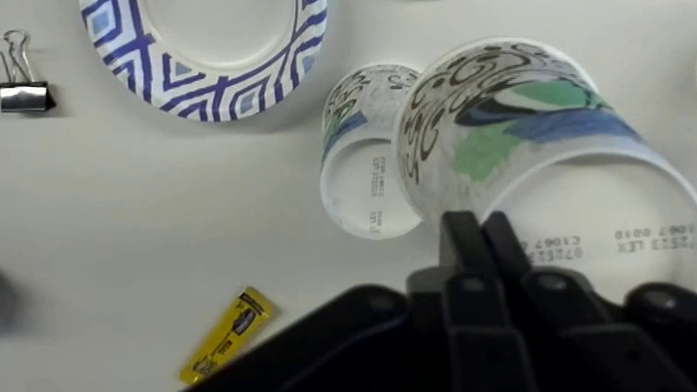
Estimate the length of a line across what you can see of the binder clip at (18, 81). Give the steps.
True size ≈ 5.5 cm
Endpoints: (2, 36), (30, 112)
Size in pixels = √((30 − 2)² + (112 − 36)²) = 81 px
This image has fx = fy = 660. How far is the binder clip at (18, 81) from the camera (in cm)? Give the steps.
Depth = focal length × true size ÷ size in pixels = 660 × 5.5 ÷ 81 = 44.8 cm
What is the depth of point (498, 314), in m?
0.115
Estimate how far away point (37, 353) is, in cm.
55.4
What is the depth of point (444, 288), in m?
0.127
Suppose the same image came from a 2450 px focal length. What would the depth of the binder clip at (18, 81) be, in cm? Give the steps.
Depth = focal length × true size ÷ size in pixels = 2450 × 5.5 ÷ 81 = 166.4 cm
